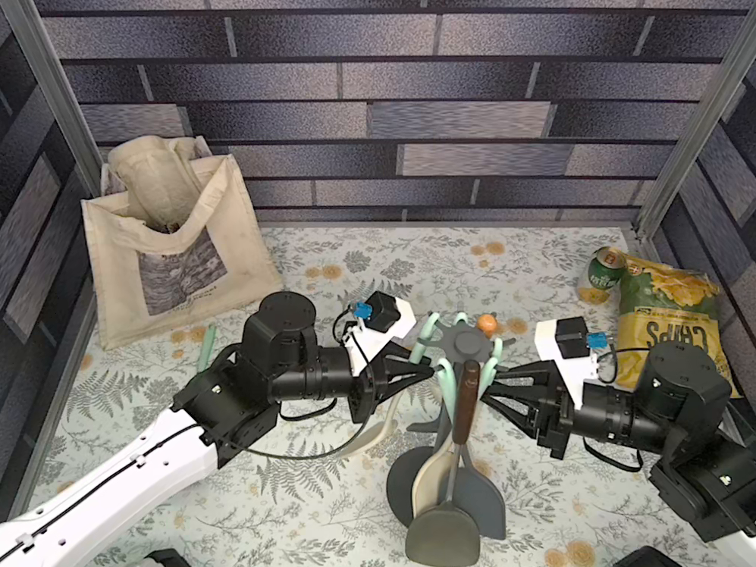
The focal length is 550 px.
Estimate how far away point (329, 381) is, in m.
0.59
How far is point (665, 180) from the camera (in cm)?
115.3
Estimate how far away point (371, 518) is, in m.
0.84
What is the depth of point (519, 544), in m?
0.82
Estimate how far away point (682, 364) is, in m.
0.51
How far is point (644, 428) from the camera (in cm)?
54.7
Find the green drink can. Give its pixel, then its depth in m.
(608, 263), 1.022 m
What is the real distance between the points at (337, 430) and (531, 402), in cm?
44.0
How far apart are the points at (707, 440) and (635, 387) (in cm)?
9.0
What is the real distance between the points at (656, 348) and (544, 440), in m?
0.15
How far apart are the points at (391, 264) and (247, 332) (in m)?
0.67
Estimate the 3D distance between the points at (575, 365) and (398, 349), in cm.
19.0
